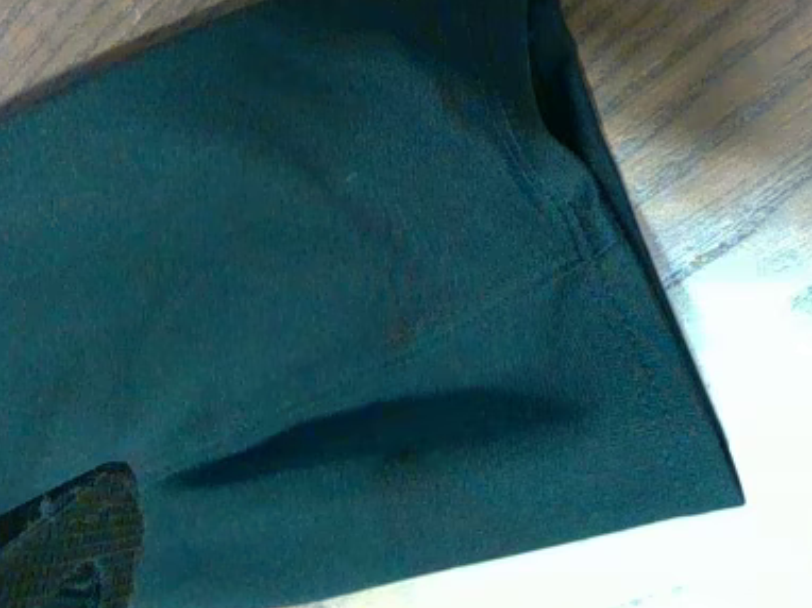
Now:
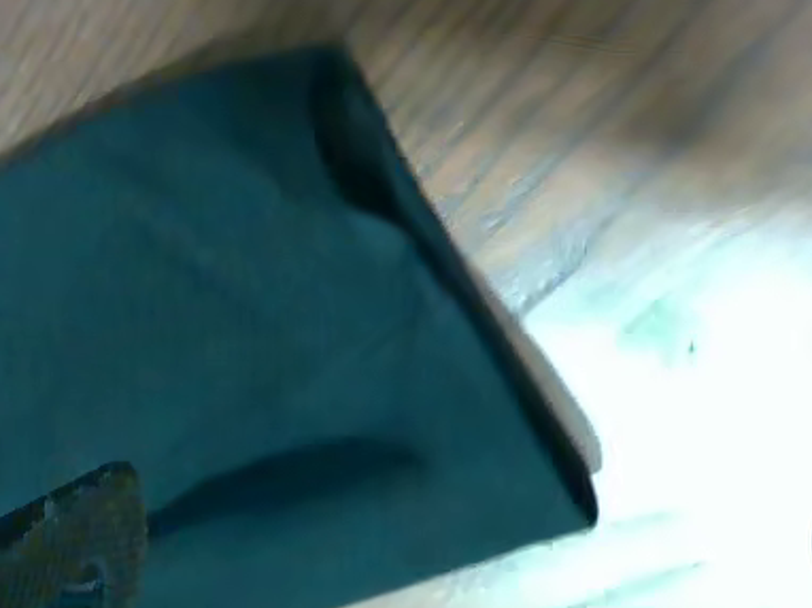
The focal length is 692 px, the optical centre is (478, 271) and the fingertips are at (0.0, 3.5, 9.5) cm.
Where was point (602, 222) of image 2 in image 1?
[795, 182]
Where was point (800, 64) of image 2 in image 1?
out of view
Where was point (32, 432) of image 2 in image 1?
[114, 355]
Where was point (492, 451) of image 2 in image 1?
[639, 415]
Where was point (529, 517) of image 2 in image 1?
[675, 488]
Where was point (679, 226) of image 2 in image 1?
out of view
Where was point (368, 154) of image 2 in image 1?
[556, 78]
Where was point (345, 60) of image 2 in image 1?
out of view
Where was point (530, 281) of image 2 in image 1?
[702, 239]
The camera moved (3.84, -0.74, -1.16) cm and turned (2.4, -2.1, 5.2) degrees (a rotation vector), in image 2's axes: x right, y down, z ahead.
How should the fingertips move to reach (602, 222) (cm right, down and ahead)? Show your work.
In image 1: (795, 182)
Lens distortion: small
With the camera's turn undone = (795, 182) rotated by (-2.4, 2.1, -5.2) degrees = (816, 180)
Shift in x = 816 - 602 = 214 px
Pixels from centre = 816 - 478 = 338 px
Depth = (focal length · move right - pixels from centre · move ahead) / shift = (692 · 3.84 - 338 · (-1.16)) / 214 = (2657.28 - (-392.08)) / 214 = 3049.36 / 214 = 14.2 cm
Right of the camera = (x - centre x) · depth / focal length = (602 - 478) · 14.2 / 692 = 2.5 cm
Down from the camera = (y - centre y) · depth / focal length = (222 - 271) · 14.2 / 692 = -1.0 cm
From the fingertips = (right, down, depth) - fingertips = (2.5, -1.0, 14.2) - (0.0, 3.5, 9.5) = (2.5, -4.5, 4.7) cm
Between the fingers? no
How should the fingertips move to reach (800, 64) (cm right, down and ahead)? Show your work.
In image 1: out of view, so can't triangulate
Estimated depth ≈ 12.4 cm
Right of the camera = (x - centre x) · depth / focal length = (800 - 478) · 12.4 / 692 = 5.8 cm
Down from the camera = (y - centre y) · depth / focal length = (64 - 271) · 12.4 / 692 = -3.7 cm
From the fingertips = (right, down, depth) - fingertips = (5.8, -3.7, 12.4) - (0.0, 3.5, 9.5) = (5.8, -7.2, 2.9) cm
Between the fingers? no
